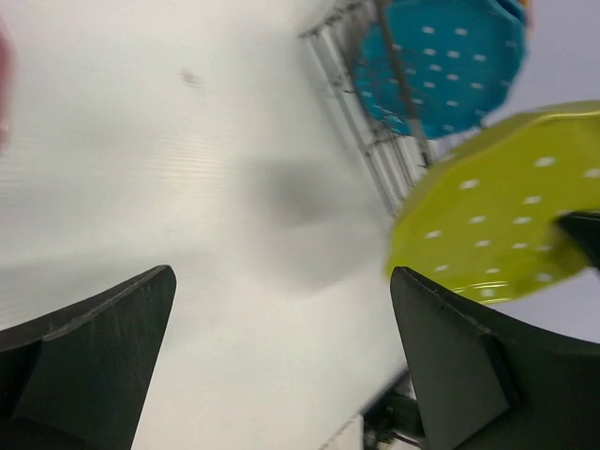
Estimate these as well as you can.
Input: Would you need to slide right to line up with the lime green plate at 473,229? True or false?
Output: True.
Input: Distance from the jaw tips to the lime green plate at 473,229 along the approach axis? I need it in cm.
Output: 8.5 centimetres.
